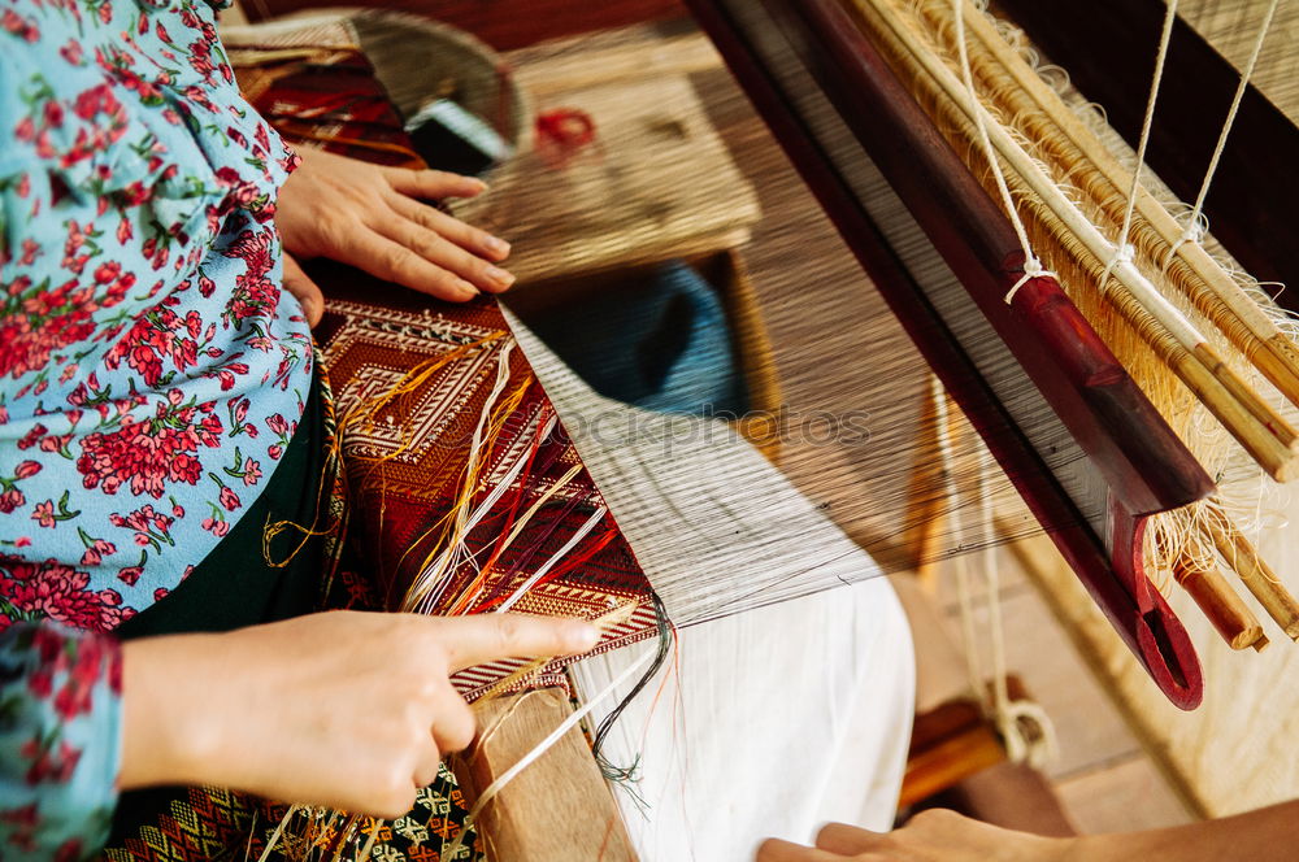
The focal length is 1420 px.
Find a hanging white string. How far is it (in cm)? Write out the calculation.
Pixel: (1000, 708)
Endpoints: (934, 381), (1024, 762)
Apparent span = √((1024 - 934)² + (762 - 381)²) = 391 px
Actual span ≈ 35.9 cm
Depth = focal length · actual span / apparent span = 1420 · 35.9 / 391 = 130.4 cm
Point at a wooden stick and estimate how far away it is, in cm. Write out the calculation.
Pixel: (1219, 603)
Endpoints: (1163, 543), (1261, 649)
Apparent span = √((1261 - 1163)² + (649 - 543)²) = 144 px
Actual span ≈ 8.6 cm
Depth = focal length · actual span / apparent span = 1420 · 8.6 / 144 = 84.8 cm
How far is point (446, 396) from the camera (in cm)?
101.9
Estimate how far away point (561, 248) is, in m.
1.11
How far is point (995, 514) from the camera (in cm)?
92.2
